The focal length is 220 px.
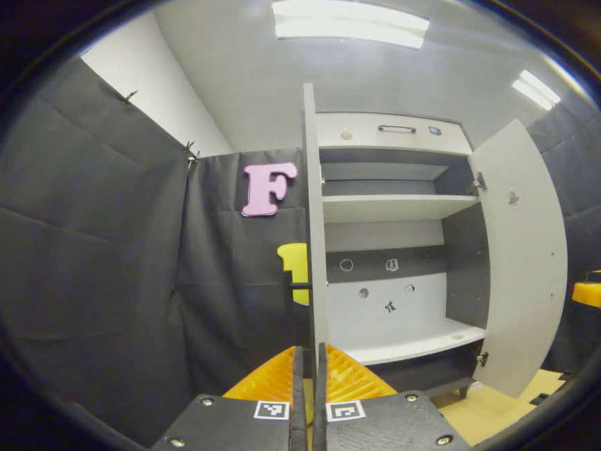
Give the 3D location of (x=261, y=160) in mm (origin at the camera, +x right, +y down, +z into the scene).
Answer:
(-202, -385, 1074)

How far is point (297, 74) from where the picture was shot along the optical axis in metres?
1.550

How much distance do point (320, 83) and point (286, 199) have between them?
145.5 centimetres

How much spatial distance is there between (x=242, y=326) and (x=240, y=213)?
59.6cm

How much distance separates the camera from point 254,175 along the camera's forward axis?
1048mm

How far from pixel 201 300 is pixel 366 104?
211.5 centimetres

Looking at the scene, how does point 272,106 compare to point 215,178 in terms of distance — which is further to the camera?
point 272,106

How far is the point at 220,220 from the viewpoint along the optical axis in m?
0.991

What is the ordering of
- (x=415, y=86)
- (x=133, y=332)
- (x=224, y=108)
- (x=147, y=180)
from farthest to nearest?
(x=224, y=108) > (x=415, y=86) > (x=147, y=180) > (x=133, y=332)

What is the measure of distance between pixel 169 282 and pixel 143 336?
1.063 ft

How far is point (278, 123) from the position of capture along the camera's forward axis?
2.193 meters

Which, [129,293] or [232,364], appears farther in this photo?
[232,364]

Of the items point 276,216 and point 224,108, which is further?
point 224,108

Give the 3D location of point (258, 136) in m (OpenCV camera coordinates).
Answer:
(-0.511, -1.213, 2.406)

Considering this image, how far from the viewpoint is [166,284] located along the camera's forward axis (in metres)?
0.832

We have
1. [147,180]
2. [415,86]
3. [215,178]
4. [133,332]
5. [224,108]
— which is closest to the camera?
[133,332]

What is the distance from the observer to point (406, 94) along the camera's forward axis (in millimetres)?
1425

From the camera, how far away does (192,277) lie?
903mm

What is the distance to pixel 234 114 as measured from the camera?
2.042 meters

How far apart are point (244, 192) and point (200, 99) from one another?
5.515ft

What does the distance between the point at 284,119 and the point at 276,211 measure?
167.4 cm

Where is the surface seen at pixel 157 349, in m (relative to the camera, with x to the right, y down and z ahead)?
(-0.606, 0.576, 0.629)

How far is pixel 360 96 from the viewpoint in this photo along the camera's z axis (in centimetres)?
158.8
